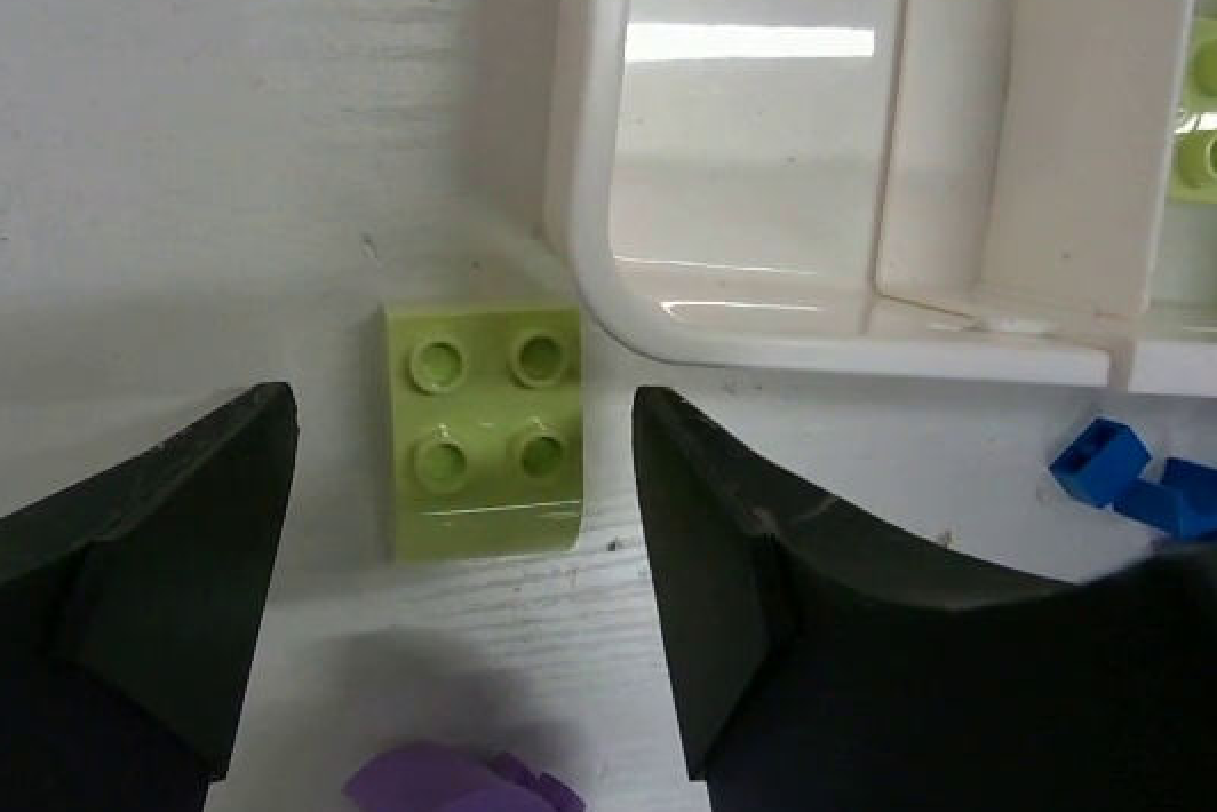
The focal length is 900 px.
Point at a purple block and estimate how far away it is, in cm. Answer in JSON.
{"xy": [460, 799], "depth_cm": 13.7}
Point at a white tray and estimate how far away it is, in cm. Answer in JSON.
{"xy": [579, 90], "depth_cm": 10.6}
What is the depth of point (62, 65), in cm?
14.6
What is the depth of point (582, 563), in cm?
17.0
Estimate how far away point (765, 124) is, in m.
0.17
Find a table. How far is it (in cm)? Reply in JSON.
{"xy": [117, 21], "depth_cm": 14.6}
